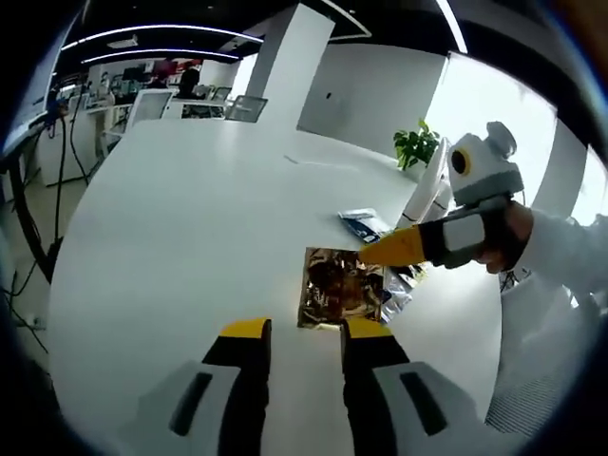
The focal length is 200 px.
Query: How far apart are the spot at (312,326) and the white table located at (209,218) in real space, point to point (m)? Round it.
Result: 0.16 m
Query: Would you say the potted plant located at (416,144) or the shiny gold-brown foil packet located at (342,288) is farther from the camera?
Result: The potted plant
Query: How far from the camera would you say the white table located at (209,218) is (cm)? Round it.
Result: 21 cm
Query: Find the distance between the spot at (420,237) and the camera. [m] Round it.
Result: 0.12 m
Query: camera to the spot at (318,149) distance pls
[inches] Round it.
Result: 28 in
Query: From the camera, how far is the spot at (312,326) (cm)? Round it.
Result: 13 cm
